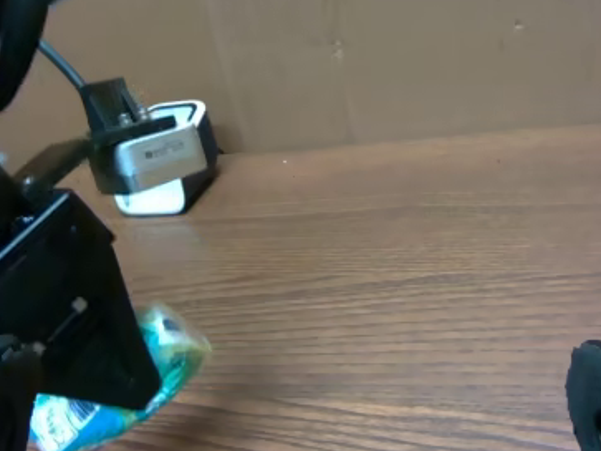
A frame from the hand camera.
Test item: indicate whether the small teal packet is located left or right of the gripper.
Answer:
left
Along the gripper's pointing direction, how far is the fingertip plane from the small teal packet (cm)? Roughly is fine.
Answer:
10 centimetres
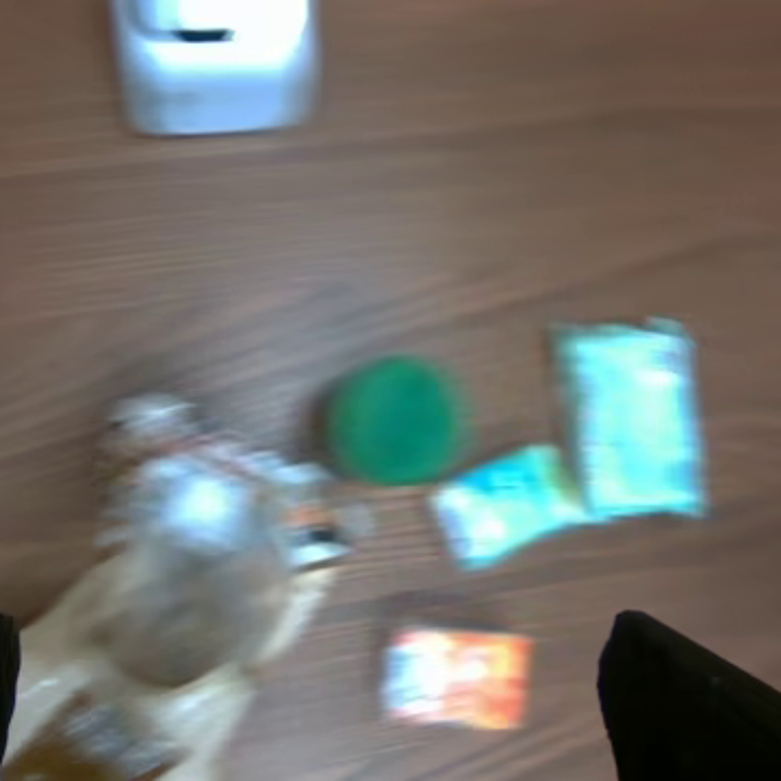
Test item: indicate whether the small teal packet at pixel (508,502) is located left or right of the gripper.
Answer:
right
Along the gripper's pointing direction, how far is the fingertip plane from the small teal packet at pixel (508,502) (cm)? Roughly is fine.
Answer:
27 centimetres
